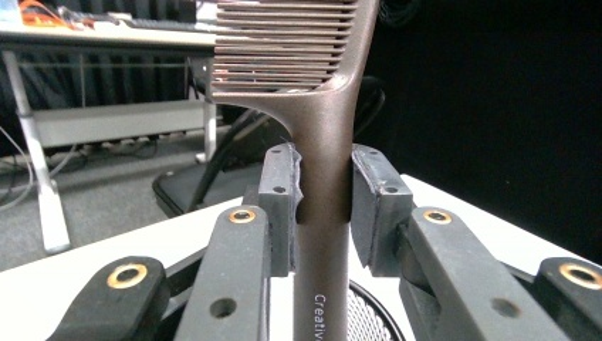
nearer the camera? the point at (568, 63) or the point at (246, 250)
The point at (246, 250)
nearer the camera? the point at (173, 125) or the point at (209, 169)
The point at (209, 169)
nearer the camera? the point at (122, 252) or the point at (102, 127)
The point at (122, 252)
Quick sanity check: the point at (107, 144) more than 110 cm out from the camera?
Yes
Report the point-to-point distance between the point at (246, 250) and the point at (107, 144).
Approximately 209.6 cm
